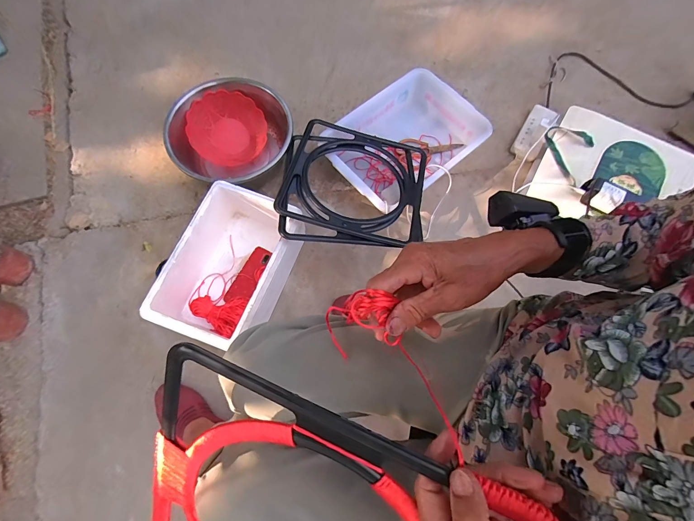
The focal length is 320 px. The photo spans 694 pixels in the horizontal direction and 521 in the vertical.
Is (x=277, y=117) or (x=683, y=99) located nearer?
(x=277, y=117)

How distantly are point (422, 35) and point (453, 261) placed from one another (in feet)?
3.87

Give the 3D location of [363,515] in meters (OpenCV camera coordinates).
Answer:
(0.017, 0.244, 0.311)

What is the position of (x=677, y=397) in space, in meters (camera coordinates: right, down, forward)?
(0.179, 0.074, 0.173)

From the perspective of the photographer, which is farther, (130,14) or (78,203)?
(130,14)

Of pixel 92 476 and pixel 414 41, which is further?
pixel 414 41

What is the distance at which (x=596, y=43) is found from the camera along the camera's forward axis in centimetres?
108.5

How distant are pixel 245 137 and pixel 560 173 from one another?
34.36 inches

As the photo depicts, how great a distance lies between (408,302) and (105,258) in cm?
87.9

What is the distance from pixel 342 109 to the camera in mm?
1000

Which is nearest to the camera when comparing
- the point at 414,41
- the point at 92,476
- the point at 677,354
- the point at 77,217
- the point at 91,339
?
the point at 677,354

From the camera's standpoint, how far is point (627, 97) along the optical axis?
99.3 centimetres

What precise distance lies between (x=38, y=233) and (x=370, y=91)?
1.04 meters

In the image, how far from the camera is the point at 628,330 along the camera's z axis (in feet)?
0.74

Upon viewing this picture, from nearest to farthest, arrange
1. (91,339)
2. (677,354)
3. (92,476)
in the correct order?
(677,354) → (92,476) → (91,339)

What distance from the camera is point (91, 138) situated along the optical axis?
962mm

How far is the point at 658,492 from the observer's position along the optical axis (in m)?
0.17

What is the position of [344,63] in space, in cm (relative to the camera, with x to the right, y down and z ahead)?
(-0.5, -64.2, 104.9)

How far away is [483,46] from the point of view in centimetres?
108.9

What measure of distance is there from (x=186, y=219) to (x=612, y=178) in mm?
1125

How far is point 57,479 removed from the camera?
68.7 centimetres

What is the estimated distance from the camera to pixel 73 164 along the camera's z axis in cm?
93.4

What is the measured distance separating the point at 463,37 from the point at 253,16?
726 millimetres
